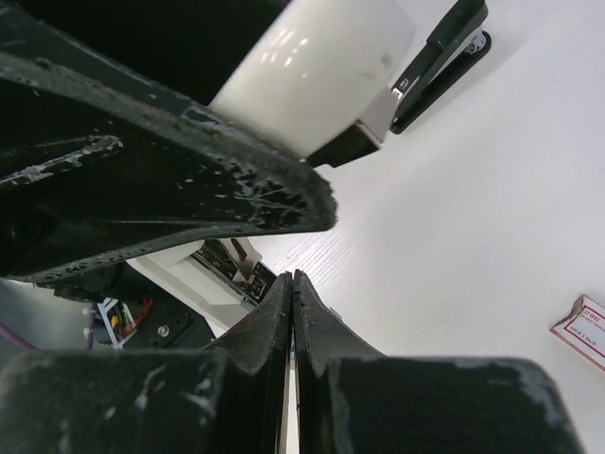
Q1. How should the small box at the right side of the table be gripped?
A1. Gently, by its opposite sides.

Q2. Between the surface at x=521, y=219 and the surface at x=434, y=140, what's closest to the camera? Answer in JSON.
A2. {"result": "surface at x=521, y=219"}

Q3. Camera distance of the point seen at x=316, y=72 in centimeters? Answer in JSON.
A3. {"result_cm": 4.8}

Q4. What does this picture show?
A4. A gripper's dark jaws are seen close up over a white table, with a black stapler, a small red-and-white box and a rounded white object in view.

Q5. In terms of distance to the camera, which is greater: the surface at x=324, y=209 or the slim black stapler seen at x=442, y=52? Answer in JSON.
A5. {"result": "slim black stapler seen at x=442, y=52"}

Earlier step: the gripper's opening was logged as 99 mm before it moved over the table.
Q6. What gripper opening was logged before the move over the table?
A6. The logged gripper opening was 99 mm.

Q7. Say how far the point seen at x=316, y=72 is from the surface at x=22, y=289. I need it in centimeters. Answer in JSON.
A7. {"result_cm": 72.6}

